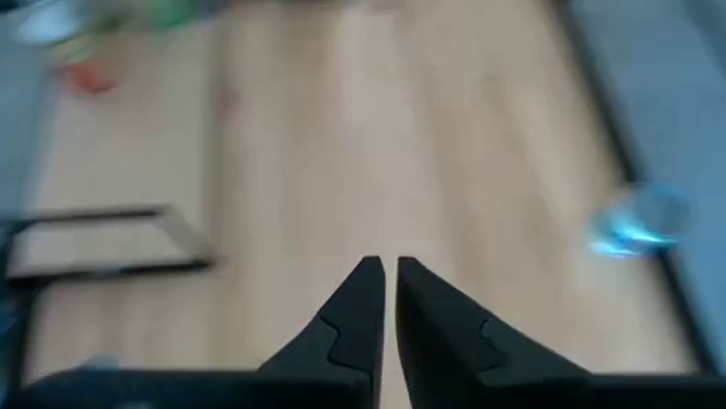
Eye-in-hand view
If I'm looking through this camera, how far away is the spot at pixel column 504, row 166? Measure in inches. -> about 23.2 inches
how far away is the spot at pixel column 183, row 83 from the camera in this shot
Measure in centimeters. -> about 55.6 centimeters
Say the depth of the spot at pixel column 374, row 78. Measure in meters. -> about 0.629 meters
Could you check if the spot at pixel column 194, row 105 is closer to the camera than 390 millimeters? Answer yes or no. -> no
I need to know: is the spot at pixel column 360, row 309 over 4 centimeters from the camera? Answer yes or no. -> yes
